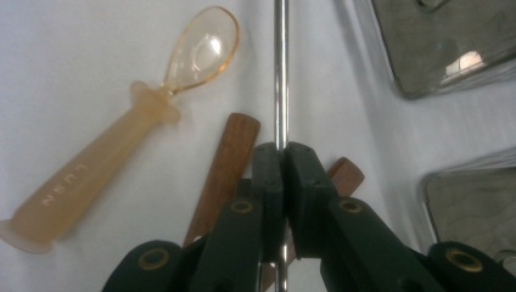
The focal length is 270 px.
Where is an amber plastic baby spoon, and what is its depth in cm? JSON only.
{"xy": [49, 212], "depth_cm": 10.1}
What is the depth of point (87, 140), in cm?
12.1
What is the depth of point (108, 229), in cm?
11.8
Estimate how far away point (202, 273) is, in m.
0.050
